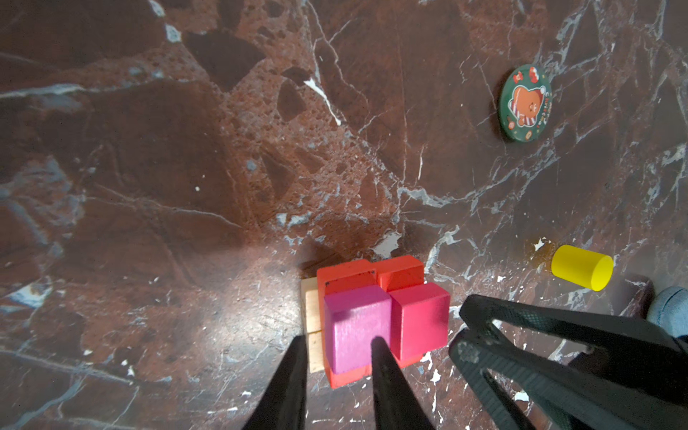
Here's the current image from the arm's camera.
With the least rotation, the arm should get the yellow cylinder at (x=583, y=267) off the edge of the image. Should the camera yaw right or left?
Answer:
Left.
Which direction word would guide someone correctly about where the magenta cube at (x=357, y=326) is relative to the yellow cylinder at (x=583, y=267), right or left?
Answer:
Left.
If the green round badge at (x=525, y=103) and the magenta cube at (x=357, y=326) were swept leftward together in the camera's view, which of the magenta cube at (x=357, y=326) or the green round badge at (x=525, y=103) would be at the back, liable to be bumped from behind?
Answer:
The green round badge.
